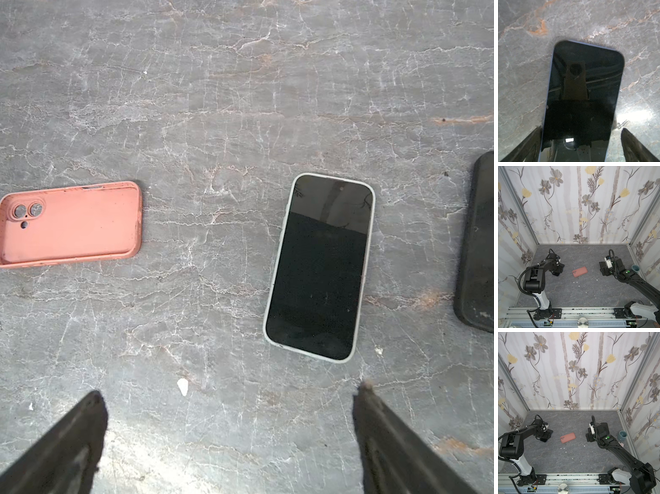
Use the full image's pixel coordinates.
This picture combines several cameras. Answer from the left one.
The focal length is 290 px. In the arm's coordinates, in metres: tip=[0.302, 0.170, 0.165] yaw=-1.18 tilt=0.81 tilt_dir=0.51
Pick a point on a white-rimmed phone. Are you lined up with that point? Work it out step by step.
White-rimmed phone: pixel (321, 264)
Going straight down, the gripper lands at: (247, 373)
Error right in the image: about 0.066 m
Error up in the image: about 0.083 m
Image right, in the arm's axes = (cos(yaw), sin(yaw)) = (cos(-1.18), sin(-1.18)) = (0.381, -0.925)
Image up, in the arm's axes = (-sin(yaw), cos(yaw)) = (0.925, 0.381)
Move = error right * image right + error up * image up = 0.066 * (0.381, -0.925) + 0.083 * (0.925, 0.381) = (0.102, -0.029) m
New position = tip + move = (0.302, 0.170) + (0.102, -0.029) = (0.404, 0.141) m
Distance to move = sqrt(0.102^2 + (-0.029)^2) = 0.106 m
Lined up (within 0.02 m)? 0.106 >= 0.02, so no
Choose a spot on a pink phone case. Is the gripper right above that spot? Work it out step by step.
Pink phone case: pixel (69, 225)
Going straight down, the gripper lands at: (247, 373)
Error right in the image: about -0.179 m
Error up in the image: about 0.133 m
Image right, in the arm's axes = (cos(yaw), sin(yaw)) = (cos(-1.18), sin(-1.18)) = (0.381, -0.925)
Image up, in the arm's axes = (-sin(yaw), cos(yaw)) = (0.925, 0.381)
Move = error right * image right + error up * image up = -0.179 * (0.381, -0.925) + 0.133 * (0.925, 0.381) = (0.055, 0.216) m
New position = tip + move = (0.302, 0.170) + (0.055, 0.216) = (0.357, 0.386) m
Distance to move = sqrt(0.055^2 + 0.216^2) = 0.223 m
Lined up (within 0.02 m)? 0.223 >= 0.02, so no
